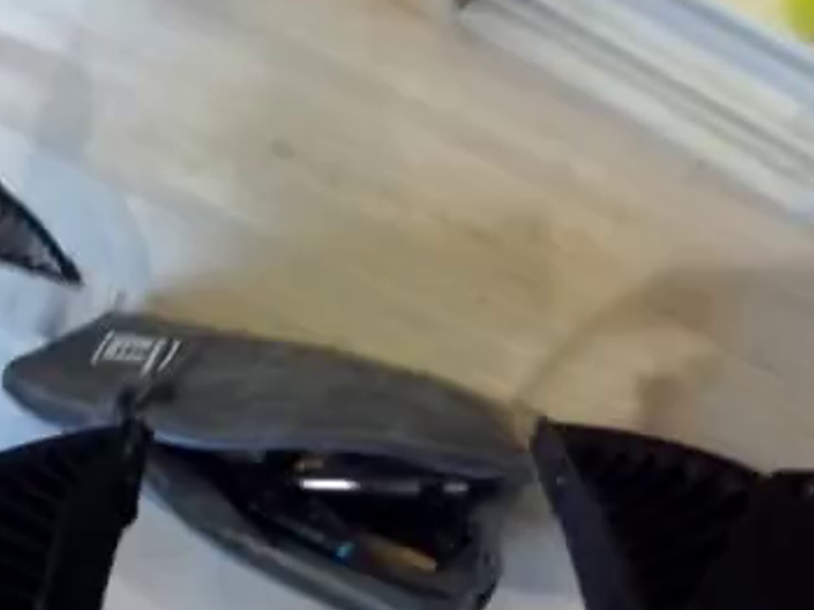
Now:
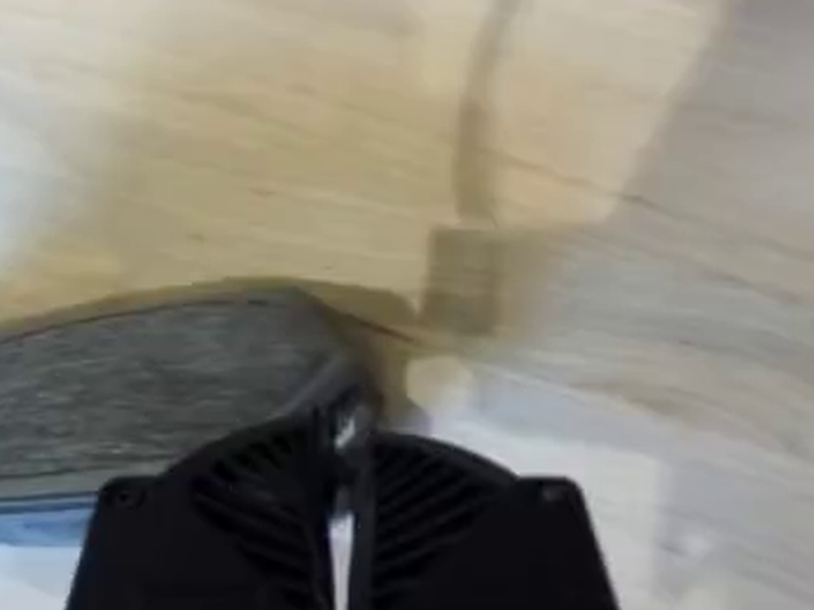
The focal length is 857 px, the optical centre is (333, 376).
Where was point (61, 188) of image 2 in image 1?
[313, 262]
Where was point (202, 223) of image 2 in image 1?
[422, 313]
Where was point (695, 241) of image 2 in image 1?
[804, 407]
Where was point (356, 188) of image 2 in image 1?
[556, 314]
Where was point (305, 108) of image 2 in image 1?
[533, 250]
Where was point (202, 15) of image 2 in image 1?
[474, 170]
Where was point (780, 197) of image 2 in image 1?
out of view
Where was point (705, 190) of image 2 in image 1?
out of view
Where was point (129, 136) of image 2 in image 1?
[386, 237]
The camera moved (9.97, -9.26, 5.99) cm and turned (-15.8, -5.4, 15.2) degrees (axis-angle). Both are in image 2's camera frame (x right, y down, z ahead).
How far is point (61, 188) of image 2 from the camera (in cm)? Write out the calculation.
In image 1: (313, 262)
Lens distortion: small
Corrected for the turn = (313, 262) rotated by (15.8, 5.4, -15.2) degrees = (330, 7)
Parallax in x = 330 − 61 = 269 px
Pixels from centre = 330 − 333 = -3 px
Depth = (focal length × move right − pixels from centre × move ahead) ÷ parallax = (857 × 9.97 − (-3) × 5.99) ÷ 269 = (8544.29 − (-17.97)) ÷ 269 = 8562.26 ÷ 269 = 31.8 cm
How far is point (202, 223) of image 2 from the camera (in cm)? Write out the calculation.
In image 1: (422, 313)
Lens distortion: small
Corrected for the turn = (422, 313) rotated by (15.8, 5.4, -15.2) degrees = (458, 29)
Parallax in x = 458 − 202 = 256 px
Pixels from centre = 458 − 333 = 125 px
Depth = (focal length × move right − pixels from centre × move ahead) ÷ parallax = (857 × 9.97 − 125 × 5.99) ÷ 256 = (8544.29 − 748.75) ÷ 256 = 7795.54 ÷ 256 = 30.5 cm
